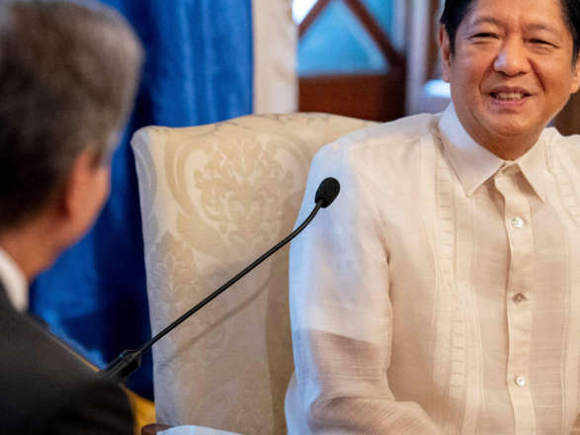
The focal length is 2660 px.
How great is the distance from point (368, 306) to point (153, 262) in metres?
0.39

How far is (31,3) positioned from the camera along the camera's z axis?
7.05 feet

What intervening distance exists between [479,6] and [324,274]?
0.54 m

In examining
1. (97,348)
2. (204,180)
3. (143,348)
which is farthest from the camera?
(97,348)

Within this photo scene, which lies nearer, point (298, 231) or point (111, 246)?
point (298, 231)

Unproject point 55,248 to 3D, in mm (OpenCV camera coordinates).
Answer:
(-194, 26, 2201)

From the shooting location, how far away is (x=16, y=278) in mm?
2143

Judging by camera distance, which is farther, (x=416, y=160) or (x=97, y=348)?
(x=97, y=348)

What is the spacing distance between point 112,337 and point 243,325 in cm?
91

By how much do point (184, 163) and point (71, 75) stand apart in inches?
86.9

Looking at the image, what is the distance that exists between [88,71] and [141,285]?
124 inches

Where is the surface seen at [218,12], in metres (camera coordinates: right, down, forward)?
(-0.14, -0.41, 5.32)

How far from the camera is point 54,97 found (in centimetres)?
209

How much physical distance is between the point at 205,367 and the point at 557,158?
2.43 ft

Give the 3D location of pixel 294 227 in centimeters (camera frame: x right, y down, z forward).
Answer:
(1, 2, 442)

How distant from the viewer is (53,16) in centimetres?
214

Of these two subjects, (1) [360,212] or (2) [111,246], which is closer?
(1) [360,212]

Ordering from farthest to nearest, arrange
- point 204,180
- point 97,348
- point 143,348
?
point 97,348
point 204,180
point 143,348

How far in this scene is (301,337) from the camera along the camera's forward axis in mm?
4093

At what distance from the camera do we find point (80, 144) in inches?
83.5

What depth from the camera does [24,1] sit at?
2.15 m

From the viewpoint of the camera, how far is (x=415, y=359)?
4174 mm

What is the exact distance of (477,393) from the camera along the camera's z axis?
4.16m
